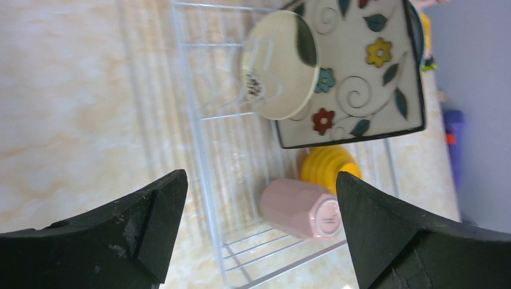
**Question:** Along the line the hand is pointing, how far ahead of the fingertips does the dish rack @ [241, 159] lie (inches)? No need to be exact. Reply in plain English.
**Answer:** About 7 in, forward only.

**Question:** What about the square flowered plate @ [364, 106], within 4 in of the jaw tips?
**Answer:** no

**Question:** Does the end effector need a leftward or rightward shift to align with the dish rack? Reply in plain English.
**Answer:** Left, as far as I can tell.

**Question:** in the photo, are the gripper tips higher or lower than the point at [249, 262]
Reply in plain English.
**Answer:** The gripper tips are higher in the photo.

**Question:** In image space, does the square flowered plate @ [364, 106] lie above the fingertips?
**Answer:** Yes.

